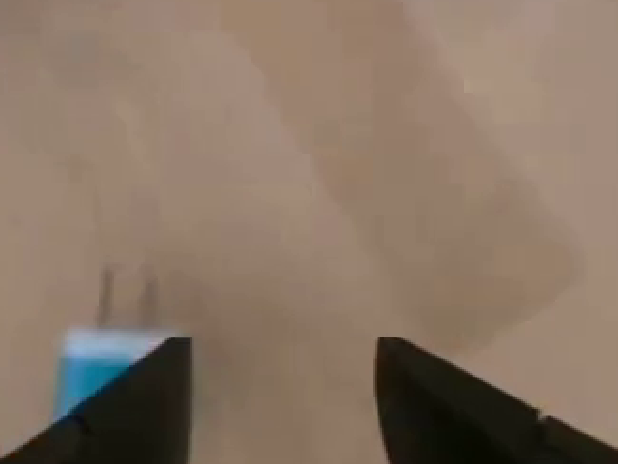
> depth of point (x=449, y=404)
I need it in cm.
8.0 centimeters.
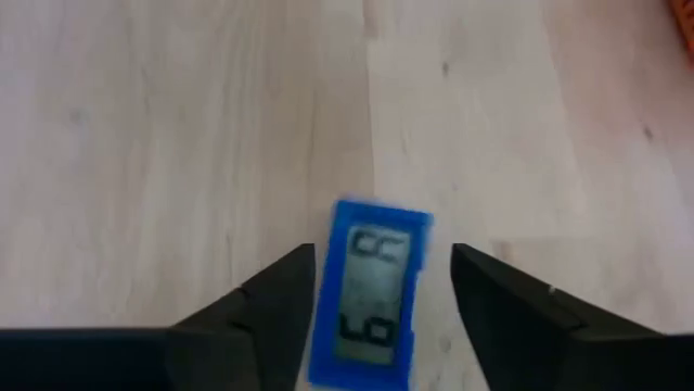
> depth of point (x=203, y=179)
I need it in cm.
14.2 centimeters.
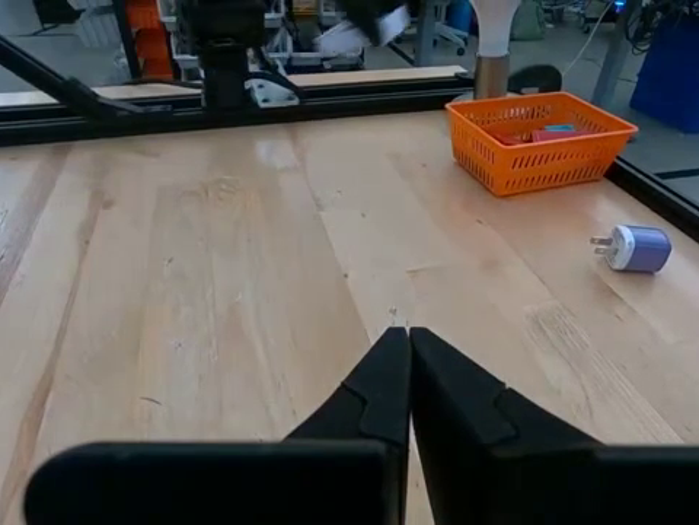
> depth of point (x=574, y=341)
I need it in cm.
30.1 centimeters.
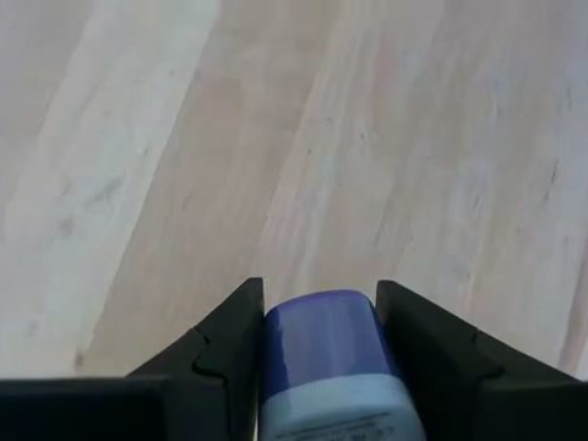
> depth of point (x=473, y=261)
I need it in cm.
17.0 centimeters.
